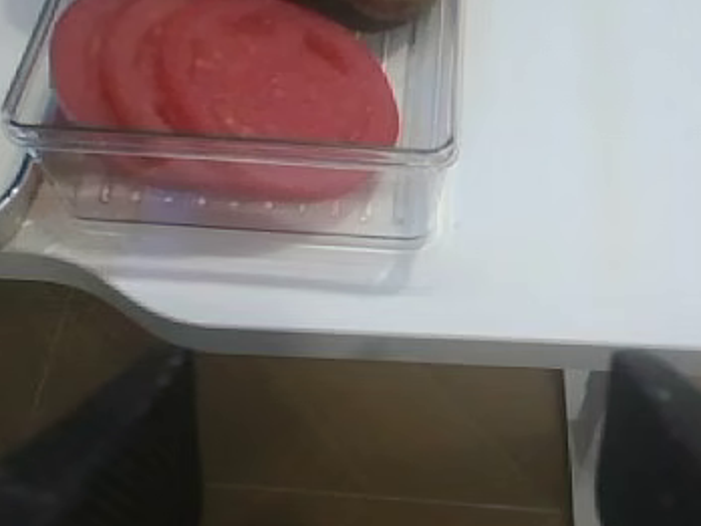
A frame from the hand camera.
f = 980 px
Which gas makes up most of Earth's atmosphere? Nitrogen
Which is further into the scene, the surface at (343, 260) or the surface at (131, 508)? That's the surface at (343, 260).
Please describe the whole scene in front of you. A clear plastic container holding overlapping red, round slices and part of a brown item sits on a white table. The table's edge curves on the left, and a brown tiled floor is visible below it. Two dark, blurry gripper fingers reach in from the lower corners.
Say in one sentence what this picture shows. It shows a see-through container of red slices on a white table, viewed from above with dark gripper fingers in the lower corners.
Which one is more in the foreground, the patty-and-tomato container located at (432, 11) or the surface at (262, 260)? The closer one is the surface at (262, 260).
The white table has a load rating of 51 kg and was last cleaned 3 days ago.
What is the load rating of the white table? 51 kg
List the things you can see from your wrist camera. Clear container, red slices, brown item, white table, tiled floor, dark gripper fingers
